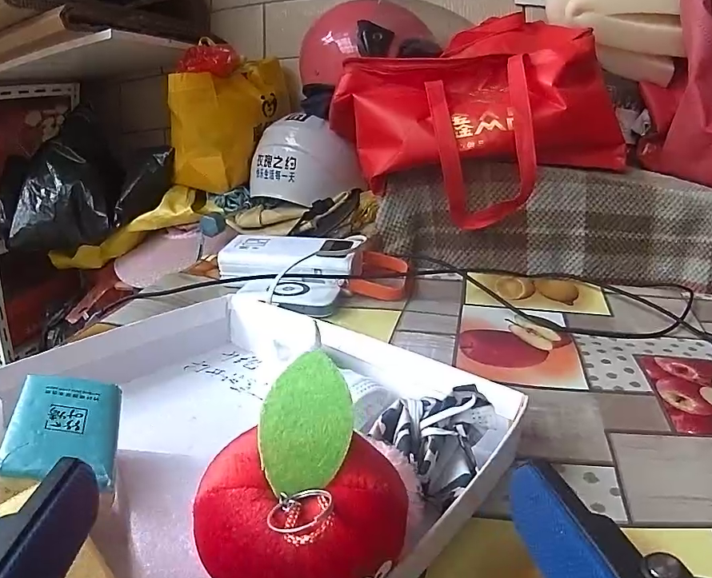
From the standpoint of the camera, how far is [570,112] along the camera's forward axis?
566 millimetres

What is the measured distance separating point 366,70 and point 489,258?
317mm

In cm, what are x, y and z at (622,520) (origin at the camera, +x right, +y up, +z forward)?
(13.9, -11.3, 20.3)

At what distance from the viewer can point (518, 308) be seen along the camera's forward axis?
44.5cm

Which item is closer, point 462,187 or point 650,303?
point 650,303

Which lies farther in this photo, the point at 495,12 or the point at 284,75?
the point at 284,75

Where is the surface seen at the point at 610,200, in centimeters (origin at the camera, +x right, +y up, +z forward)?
(34.5, 12.2, 59.6)

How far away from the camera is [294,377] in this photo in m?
0.14

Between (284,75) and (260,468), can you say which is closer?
(260,468)

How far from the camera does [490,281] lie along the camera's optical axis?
1.741 ft

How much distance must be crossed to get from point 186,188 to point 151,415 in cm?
65.6

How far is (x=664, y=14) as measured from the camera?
553 mm

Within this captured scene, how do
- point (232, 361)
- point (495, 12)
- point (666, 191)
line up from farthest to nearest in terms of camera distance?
point (495, 12)
point (666, 191)
point (232, 361)

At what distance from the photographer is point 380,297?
0.49 metres

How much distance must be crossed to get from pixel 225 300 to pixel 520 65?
18.74 inches

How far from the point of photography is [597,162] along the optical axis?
61.5 cm

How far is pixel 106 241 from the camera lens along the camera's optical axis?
855 mm

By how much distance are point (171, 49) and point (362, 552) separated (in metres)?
0.90

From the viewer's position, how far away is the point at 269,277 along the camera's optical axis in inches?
18.45

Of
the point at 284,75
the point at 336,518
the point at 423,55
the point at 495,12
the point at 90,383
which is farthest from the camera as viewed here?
the point at 284,75

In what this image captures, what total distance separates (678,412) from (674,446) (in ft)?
0.14

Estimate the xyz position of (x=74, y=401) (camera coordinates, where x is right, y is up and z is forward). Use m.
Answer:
(-0.125, -0.050, 0.191)

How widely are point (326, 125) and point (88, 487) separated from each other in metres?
0.77
